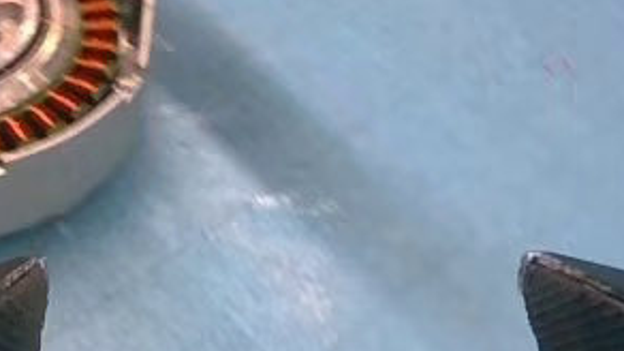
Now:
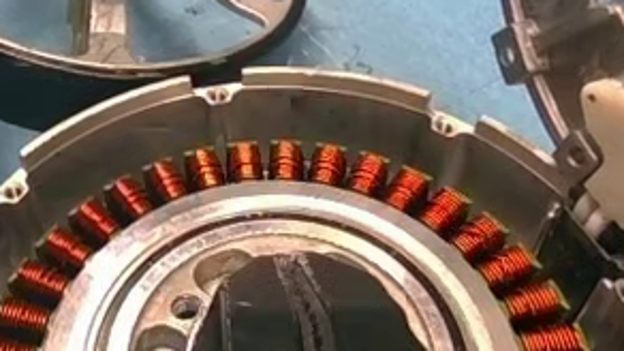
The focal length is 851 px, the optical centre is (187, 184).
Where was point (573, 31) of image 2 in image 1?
out of view
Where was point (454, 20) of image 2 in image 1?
out of view
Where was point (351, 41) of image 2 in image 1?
out of view
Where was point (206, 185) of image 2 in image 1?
out of view
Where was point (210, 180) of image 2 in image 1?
out of view
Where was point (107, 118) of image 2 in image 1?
out of view
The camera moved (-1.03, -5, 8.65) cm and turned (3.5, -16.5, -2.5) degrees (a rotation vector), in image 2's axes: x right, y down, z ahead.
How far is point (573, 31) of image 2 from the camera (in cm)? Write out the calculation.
Match in image 1: out of view, so can't triangulate
Depth by eye ≈ 11.0 cm
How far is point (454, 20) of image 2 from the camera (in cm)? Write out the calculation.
Match in image 1: out of view, so can't triangulate
Depth by eye ≈ 19.0 cm
